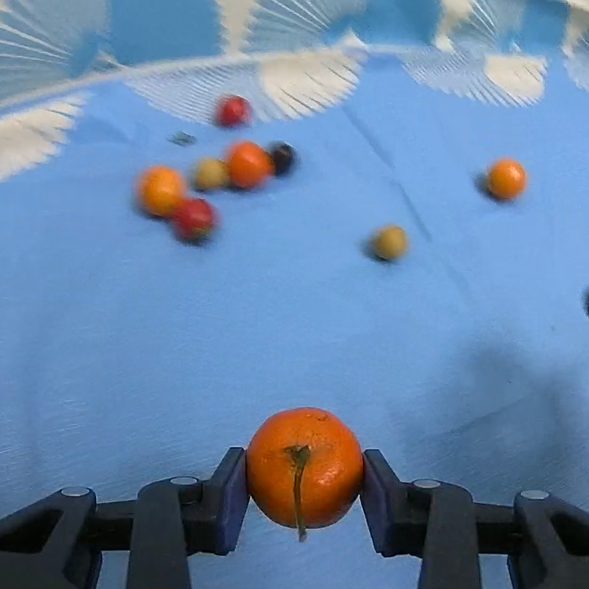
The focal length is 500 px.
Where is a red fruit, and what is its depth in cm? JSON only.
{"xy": [195, 218], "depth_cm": 33.5}
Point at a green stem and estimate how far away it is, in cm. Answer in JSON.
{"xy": [299, 453], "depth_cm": 12.9}
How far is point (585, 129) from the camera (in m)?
0.523
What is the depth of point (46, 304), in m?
0.308
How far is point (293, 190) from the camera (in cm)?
38.8
